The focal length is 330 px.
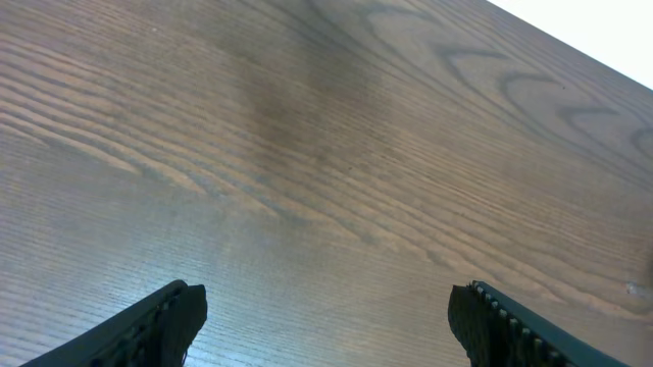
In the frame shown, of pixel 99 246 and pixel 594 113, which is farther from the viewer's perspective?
pixel 594 113

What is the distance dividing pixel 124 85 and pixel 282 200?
0.589ft

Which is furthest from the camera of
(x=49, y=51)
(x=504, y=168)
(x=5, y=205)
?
(x=504, y=168)

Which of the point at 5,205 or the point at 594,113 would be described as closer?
the point at 5,205

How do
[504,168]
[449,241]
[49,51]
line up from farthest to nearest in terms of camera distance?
1. [504,168]
2. [449,241]
3. [49,51]

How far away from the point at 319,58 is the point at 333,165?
0.118 metres

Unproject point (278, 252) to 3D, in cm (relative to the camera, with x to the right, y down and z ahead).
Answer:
(-5.0, 6.7, 32.4)

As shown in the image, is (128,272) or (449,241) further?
(449,241)

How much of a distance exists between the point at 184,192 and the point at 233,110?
0.092m

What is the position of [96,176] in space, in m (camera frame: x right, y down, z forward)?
(-0.204, -0.006, 0.288)

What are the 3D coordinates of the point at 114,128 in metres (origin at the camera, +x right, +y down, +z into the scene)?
(-0.193, -0.050, 0.296)

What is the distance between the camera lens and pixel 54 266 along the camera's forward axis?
27.3 centimetres

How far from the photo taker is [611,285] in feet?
1.437

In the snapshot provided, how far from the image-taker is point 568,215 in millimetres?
431

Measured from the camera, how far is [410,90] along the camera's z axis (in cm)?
38.6

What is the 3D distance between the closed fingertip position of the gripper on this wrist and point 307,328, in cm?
25.4

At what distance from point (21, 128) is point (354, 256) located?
318mm

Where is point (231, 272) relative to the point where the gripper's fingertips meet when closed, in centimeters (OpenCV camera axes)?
(-9.1, 4.9, 21.5)

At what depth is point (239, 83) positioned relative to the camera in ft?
1.088

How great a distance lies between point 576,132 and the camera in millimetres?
452

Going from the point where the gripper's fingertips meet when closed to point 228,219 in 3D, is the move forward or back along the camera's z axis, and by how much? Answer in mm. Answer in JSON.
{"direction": "forward", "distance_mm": 219}

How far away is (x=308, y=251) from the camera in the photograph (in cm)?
33.2

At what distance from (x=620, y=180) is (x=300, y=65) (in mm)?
474

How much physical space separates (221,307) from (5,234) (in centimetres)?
18.3

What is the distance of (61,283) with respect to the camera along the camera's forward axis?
27.3 centimetres

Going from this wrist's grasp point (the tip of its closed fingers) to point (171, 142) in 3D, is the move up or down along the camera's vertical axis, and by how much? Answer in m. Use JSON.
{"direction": "up", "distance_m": 0.073}

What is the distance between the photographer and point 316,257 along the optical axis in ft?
1.094
